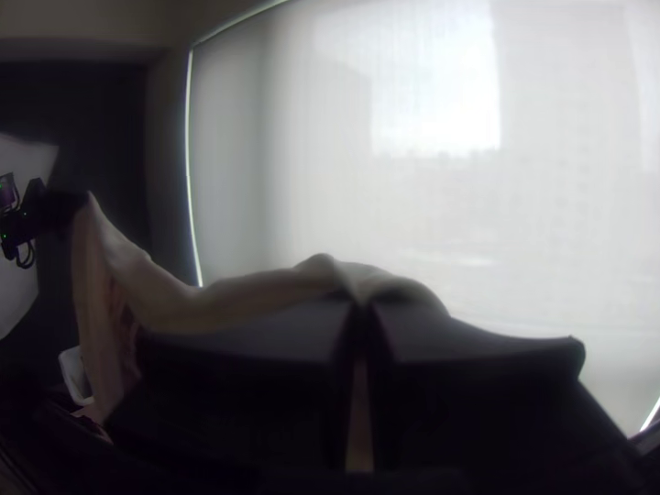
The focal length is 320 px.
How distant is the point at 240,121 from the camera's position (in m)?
1.046

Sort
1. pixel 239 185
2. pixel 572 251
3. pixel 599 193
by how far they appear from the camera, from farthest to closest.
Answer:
1. pixel 239 185
2. pixel 572 251
3. pixel 599 193

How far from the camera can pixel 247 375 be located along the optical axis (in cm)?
3.9

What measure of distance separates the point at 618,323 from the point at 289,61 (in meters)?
1.217

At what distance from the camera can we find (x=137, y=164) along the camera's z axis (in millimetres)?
1606

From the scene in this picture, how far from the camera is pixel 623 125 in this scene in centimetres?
42.2

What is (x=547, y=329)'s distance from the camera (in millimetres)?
638

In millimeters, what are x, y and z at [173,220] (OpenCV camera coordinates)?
(-813, -118, 1489)

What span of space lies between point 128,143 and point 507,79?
1893 mm

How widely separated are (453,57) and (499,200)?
363 millimetres

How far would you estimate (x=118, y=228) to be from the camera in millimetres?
1582

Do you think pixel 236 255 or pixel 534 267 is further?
pixel 236 255

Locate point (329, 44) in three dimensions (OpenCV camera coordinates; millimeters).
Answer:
(-15, -584, 778)

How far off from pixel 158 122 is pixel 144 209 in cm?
55.5

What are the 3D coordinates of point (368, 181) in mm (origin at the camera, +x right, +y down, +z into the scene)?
(100, -174, 821)

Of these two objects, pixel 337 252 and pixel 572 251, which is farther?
pixel 337 252

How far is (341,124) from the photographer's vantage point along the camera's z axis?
32.46 inches

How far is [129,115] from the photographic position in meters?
1.475

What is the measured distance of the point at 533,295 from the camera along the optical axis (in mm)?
646

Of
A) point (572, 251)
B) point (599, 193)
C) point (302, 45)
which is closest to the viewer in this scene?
point (599, 193)

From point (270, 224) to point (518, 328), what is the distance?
32.63 inches

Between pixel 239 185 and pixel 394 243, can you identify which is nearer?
pixel 394 243

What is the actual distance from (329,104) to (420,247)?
1.554 ft
